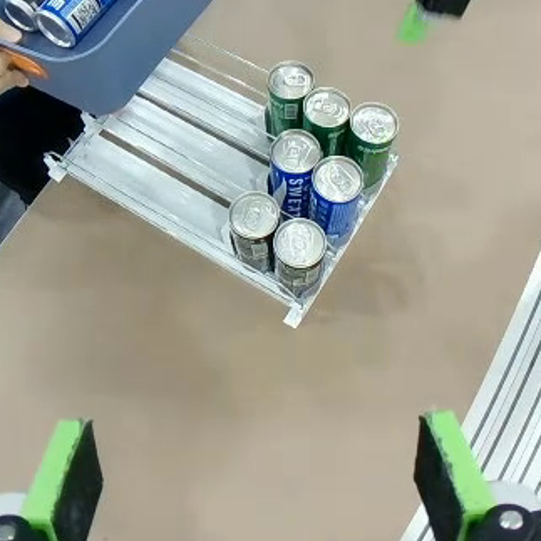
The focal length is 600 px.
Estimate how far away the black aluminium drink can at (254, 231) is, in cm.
60.0
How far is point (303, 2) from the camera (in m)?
0.862
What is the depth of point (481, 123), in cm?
77.8
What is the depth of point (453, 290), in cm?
69.4
